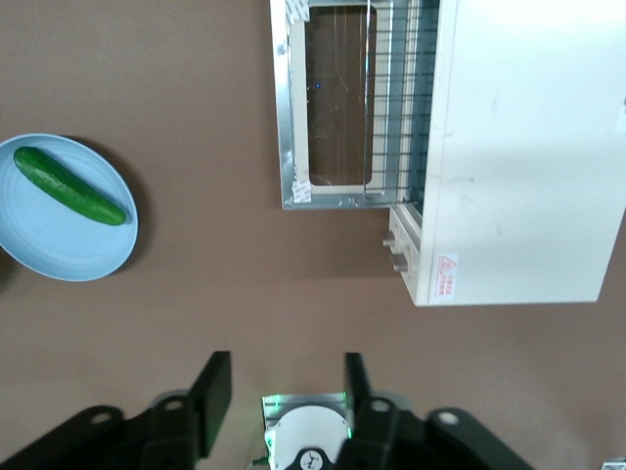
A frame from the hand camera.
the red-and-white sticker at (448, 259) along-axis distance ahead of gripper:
24 centimetres
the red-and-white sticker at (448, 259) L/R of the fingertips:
Right
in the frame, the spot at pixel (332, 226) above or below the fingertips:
Above
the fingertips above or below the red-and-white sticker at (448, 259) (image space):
Below
